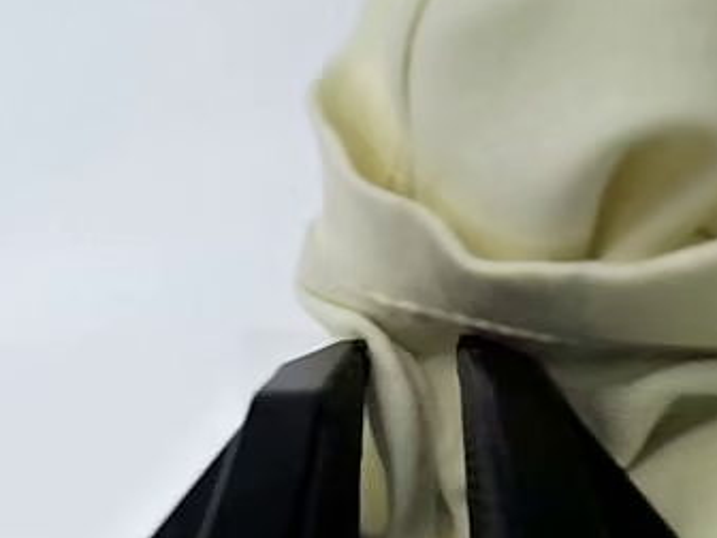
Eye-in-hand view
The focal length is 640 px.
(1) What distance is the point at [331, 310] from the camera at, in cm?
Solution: 9.6 centimetres.
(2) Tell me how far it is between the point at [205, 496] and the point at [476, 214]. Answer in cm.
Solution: 4.5 centimetres.
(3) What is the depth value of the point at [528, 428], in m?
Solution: 0.066 metres.
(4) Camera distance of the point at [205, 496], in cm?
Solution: 6.5 centimetres.
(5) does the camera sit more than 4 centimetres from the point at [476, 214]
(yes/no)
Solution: Yes.
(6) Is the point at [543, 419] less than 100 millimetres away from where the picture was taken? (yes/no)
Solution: Yes.
